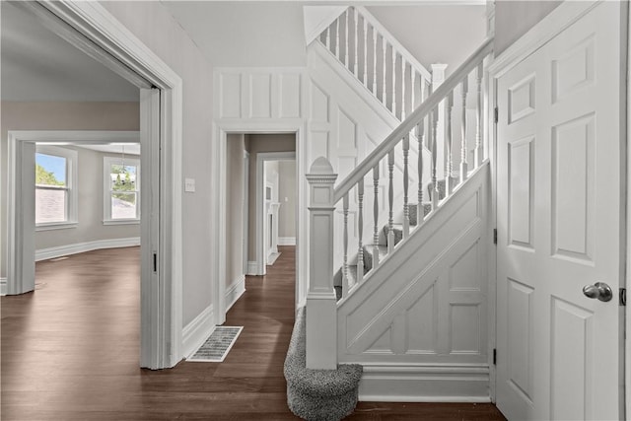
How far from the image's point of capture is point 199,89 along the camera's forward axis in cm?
314

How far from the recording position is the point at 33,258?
194 inches

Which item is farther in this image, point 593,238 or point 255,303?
point 255,303

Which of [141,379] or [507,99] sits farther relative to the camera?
[141,379]

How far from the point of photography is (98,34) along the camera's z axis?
1789 millimetres

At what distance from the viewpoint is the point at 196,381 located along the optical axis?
2.42 metres

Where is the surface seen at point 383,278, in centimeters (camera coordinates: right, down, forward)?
(40, 40, 221)

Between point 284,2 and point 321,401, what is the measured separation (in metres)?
2.43

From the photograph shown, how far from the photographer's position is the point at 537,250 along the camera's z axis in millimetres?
1764

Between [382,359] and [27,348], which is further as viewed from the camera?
[27,348]

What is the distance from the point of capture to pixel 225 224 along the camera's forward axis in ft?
12.2

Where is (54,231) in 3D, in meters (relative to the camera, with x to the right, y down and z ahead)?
(-5.33, 0.42, 7.59)

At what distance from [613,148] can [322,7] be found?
236 cm

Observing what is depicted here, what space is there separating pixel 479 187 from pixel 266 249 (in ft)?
16.6

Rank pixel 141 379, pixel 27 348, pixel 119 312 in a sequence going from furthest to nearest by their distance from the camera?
pixel 119 312 > pixel 27 348 > pixel 141 379

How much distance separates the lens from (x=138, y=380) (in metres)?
2.44

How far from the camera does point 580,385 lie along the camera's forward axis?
147cm

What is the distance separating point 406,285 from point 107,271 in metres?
5.72

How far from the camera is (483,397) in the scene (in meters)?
2.22

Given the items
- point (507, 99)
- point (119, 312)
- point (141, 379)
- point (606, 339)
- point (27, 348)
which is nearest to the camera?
point (606, 339)

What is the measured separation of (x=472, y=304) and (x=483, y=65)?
4.84ft

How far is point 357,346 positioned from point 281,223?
7.73 meters

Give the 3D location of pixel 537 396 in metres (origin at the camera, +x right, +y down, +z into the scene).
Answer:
(1.05, 0.88, 1.75)
